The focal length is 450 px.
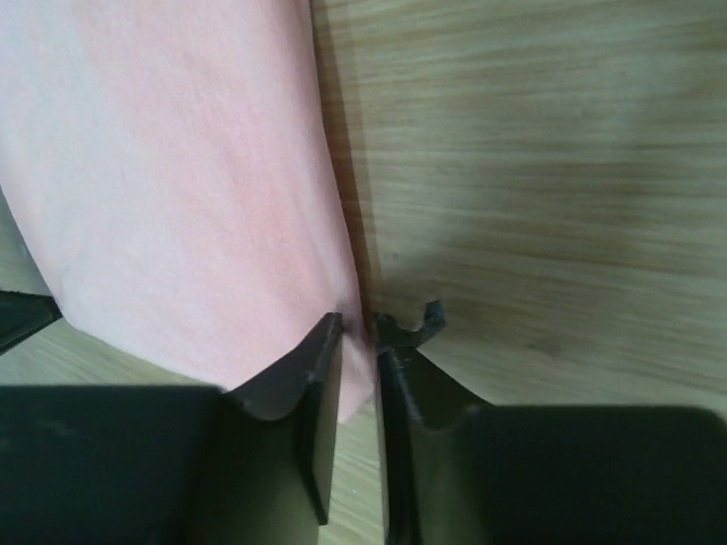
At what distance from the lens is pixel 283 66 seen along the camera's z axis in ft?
0.41

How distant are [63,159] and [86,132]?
0.03 meters

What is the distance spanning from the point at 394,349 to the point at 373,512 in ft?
0.41

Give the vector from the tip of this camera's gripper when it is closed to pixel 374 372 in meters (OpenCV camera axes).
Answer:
(0.006, 0.017, 0.004)

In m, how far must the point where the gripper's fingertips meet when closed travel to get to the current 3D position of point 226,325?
0.06

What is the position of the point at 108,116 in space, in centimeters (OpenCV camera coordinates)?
(-10.2, -6.2, 17.5)

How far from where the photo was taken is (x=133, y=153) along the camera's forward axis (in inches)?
6.90

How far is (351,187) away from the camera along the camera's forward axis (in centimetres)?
14.1

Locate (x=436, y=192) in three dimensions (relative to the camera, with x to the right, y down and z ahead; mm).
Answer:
(20, -22, 125)

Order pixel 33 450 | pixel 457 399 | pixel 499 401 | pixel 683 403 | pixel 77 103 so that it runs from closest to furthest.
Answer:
1. pixel 33 450
2. pixel 457 399
3. pixel 683 403
4. pixel 499 401
5. pixel 77 103

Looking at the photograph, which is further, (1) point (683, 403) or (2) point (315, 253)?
(2) point (315, 253)

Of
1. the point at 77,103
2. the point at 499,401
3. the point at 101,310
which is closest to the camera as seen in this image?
the point at 499,401

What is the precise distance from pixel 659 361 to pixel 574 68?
7.2 cm

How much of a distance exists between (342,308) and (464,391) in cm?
6.7

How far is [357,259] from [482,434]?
0.12 metres

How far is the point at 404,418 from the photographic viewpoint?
0.224 feet

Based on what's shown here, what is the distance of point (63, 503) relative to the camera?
0.03 metres

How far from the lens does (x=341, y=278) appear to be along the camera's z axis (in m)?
0.14

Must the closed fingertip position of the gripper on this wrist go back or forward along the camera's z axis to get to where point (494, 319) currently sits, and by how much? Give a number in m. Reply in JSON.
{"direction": "back", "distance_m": 0.020}

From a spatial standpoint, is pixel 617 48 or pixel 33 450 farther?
pixel 617 48

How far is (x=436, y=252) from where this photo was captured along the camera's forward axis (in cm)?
13.2

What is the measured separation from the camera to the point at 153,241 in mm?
188

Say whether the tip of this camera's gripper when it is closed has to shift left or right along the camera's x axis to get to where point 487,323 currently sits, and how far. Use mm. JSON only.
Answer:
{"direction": "right", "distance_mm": 39}

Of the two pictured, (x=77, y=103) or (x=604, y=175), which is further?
(x=77, y=103)

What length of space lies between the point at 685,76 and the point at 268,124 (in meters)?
0.10

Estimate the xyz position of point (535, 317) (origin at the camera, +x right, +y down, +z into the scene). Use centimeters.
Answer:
(4.7, 1.2, 12.2)

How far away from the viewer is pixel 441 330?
14.1 centimetres
